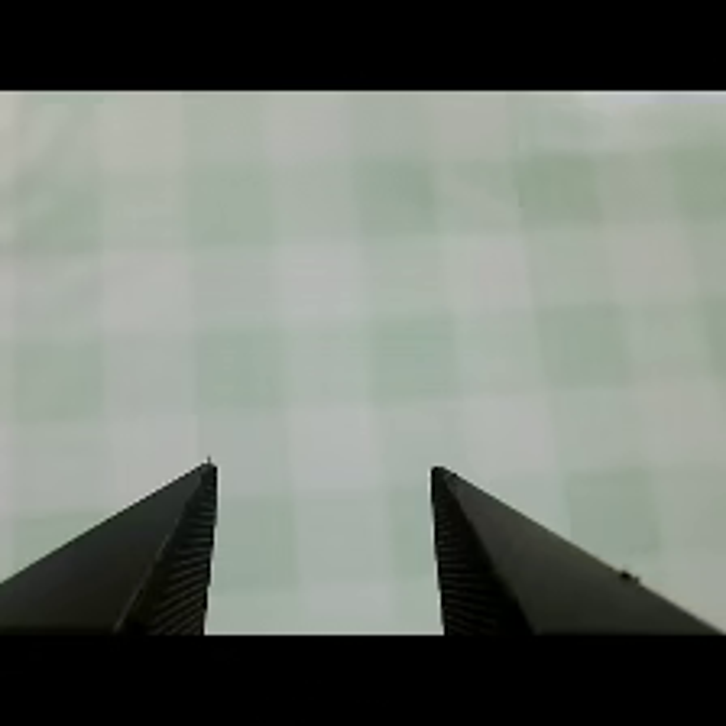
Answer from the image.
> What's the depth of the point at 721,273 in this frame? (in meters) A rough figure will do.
0.36 m
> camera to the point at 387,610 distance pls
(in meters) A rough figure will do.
0.32 m
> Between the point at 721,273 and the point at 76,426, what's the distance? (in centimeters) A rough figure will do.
30 cm
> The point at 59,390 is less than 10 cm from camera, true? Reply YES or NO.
NO
